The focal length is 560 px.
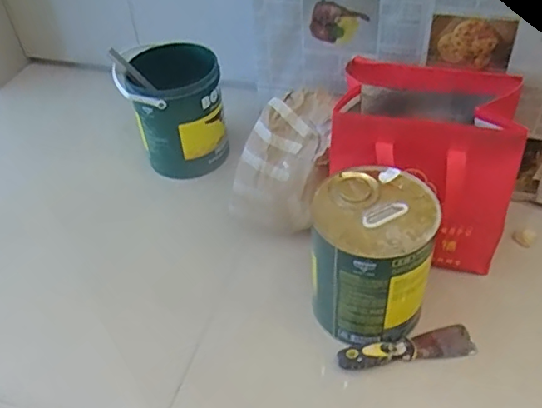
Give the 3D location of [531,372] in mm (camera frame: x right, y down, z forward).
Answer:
(348, 225, 741)

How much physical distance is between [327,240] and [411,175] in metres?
0.16

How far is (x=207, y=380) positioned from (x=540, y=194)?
61.6 centimetres

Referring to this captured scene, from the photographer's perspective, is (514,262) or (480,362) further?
(514,262)

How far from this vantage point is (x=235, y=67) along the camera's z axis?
6.043 ft

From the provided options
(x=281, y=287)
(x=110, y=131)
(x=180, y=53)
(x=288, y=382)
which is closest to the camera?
(x=288, y=382)

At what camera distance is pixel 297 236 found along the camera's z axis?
867mm

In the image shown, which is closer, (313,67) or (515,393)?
(515,393)

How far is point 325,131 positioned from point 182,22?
986mm

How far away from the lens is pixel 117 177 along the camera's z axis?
108.7 centimetres

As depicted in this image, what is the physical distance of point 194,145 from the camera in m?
1.01

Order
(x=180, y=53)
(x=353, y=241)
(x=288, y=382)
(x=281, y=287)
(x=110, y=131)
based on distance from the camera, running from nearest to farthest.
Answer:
(x=353, y=241)
(x=288, y=382)
(x=281, y=287)
(x=180, y=53)
(x=110, y=131)

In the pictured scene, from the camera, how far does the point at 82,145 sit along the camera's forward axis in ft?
3.69

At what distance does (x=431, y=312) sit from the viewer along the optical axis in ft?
2.63

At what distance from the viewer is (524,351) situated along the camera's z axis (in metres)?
0.76

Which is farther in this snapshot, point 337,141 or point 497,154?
point 337,141

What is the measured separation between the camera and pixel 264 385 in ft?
2.44

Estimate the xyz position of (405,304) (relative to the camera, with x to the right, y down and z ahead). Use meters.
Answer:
(0.176, 0.131, 0.728)

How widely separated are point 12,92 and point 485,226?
1122 millimetres

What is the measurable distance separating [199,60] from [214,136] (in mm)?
141

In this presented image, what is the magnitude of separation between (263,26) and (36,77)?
2.342ft

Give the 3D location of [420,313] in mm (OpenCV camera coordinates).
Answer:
(214, 157, 797)

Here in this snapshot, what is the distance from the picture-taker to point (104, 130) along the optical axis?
113.2 centimetres
